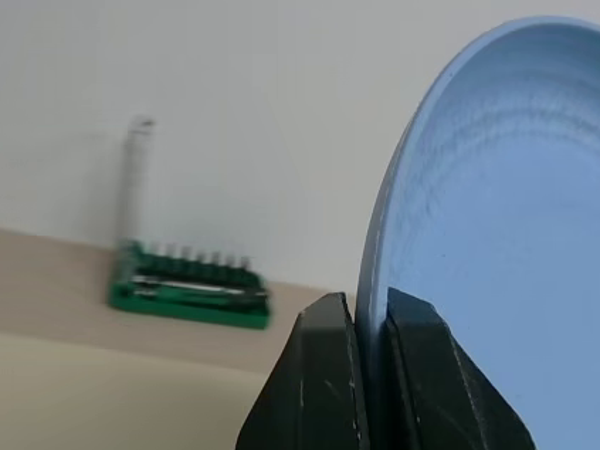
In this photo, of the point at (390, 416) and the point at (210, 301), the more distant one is the point at (210, 301).
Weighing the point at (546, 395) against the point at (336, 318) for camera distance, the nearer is the point at (336, 318).
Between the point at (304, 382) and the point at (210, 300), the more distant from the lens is the point at (210, 300).
